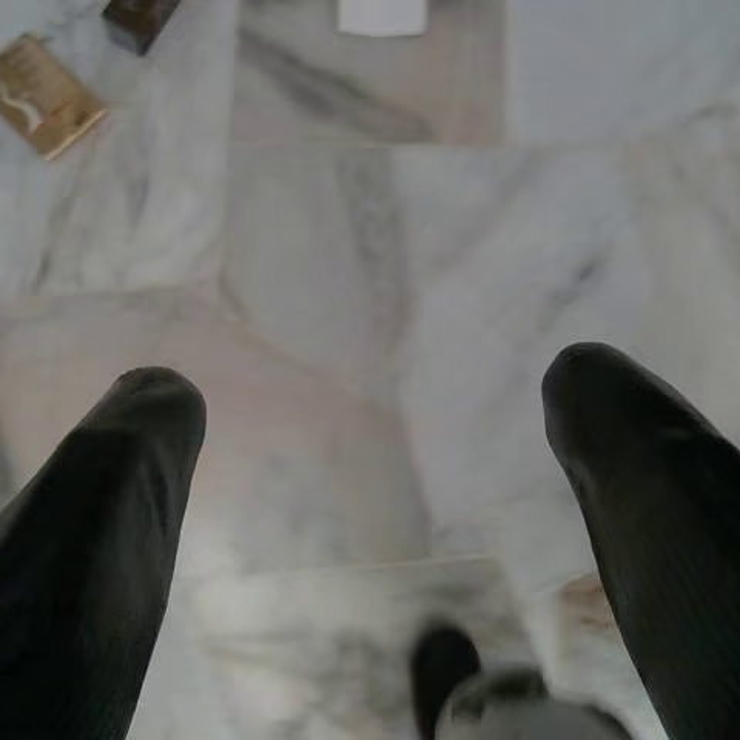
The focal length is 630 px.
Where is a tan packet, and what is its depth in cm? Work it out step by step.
Location: (37, 94)
Opposite edges: (9, 123), (64, 68)
Size in pixels = √((64 - 9)² + (123 - 68)²) = 78 px
Physical size ≈ 8.7 cm
Distance = focal length · physical size / size in pixels = 630 · 8.7 / 78 = 70.3 cm
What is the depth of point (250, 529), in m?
0.645
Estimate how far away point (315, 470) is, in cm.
65.4
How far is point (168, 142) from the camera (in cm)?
70.5
